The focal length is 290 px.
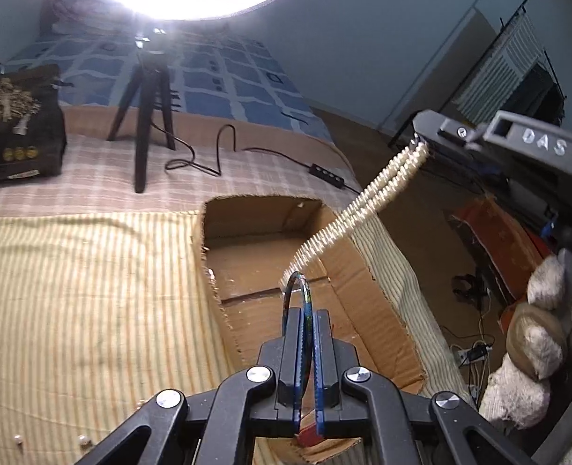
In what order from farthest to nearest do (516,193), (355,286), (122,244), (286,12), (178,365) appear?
1. (286,12)
2. (355,286)
3. (122,244)
4. (178,365)
5. (516,193)

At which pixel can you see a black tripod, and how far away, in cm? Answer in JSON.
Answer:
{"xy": [147, 103], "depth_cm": 29.7}

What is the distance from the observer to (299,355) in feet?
0.288

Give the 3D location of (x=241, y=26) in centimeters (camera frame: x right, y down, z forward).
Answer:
(-25.4, -110.6, 125.0)

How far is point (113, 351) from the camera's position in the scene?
0.207 metres

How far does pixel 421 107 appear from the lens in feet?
6.500

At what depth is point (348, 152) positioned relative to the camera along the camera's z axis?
1564mm

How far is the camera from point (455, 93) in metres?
1.477

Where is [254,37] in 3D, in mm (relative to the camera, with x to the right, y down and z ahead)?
(-194, -1080, 1331)

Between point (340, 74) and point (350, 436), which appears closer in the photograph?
point (350, 436)

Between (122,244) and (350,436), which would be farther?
(122,244)

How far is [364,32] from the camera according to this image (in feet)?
4.681

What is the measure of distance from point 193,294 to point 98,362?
0.122 m

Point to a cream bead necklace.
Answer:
(370,196)

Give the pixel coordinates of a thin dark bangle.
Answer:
(297, 292)

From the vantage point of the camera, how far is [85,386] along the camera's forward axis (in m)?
0.174

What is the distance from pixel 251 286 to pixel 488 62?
78.07 inches

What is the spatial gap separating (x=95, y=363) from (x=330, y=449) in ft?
0.692

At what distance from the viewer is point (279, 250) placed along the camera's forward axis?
1.187 ft

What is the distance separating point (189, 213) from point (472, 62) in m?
2.462

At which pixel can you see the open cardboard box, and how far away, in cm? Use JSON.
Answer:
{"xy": [257, 248], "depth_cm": 35.0}
